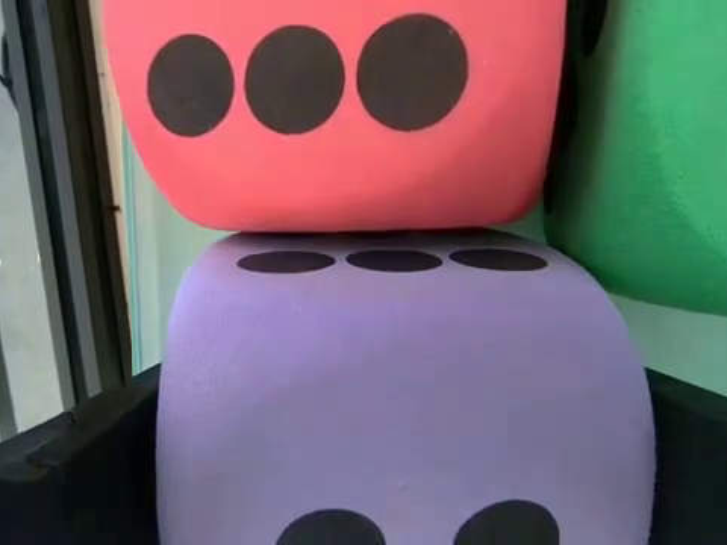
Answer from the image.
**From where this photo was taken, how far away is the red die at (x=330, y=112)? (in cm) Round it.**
7

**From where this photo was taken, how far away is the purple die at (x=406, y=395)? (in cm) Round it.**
6

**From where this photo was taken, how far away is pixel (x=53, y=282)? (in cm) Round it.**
17

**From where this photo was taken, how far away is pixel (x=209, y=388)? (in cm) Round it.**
6

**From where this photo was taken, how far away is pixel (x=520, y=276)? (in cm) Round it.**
8

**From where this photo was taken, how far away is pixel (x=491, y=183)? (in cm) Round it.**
8

